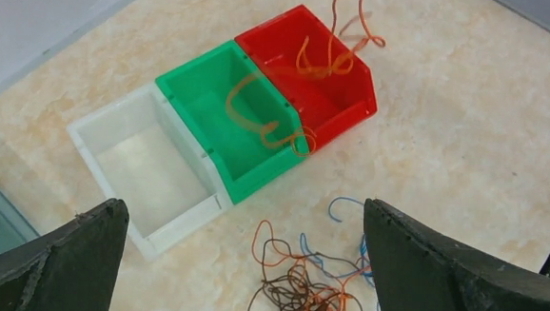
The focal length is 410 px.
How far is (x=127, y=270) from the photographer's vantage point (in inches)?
18.83

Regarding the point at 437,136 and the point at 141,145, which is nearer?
the point at 141,145

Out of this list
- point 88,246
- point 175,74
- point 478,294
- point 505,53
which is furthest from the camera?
point 505,53

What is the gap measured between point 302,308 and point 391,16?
0.494 metres

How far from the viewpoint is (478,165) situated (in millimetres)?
592

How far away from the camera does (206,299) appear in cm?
47.5

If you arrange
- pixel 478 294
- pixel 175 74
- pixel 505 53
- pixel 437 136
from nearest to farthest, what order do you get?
pixel 478 294 → pixel 175 74 → pixel 437 136 → pixel 505 53

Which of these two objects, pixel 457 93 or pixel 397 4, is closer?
pixel 457 93

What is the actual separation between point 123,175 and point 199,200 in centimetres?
10.7

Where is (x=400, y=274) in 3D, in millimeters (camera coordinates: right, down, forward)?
(35, 33, 117)

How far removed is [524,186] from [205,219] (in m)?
0.437

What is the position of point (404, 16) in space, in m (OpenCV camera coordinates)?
(0.216, -0.233, 0.704)

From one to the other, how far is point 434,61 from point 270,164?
1.112 feet

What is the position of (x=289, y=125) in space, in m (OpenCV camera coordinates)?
(0.017, -0.038, 0.517)

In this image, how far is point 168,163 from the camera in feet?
1.779

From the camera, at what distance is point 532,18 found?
73.3 cm

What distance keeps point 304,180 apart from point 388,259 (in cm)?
42.9

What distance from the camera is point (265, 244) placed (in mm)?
510

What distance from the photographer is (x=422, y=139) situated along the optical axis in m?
0.601

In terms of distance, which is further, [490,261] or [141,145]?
[141,145]

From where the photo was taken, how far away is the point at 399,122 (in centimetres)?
61.0

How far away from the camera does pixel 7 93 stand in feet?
1.854

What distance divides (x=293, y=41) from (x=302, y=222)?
0.266 meters
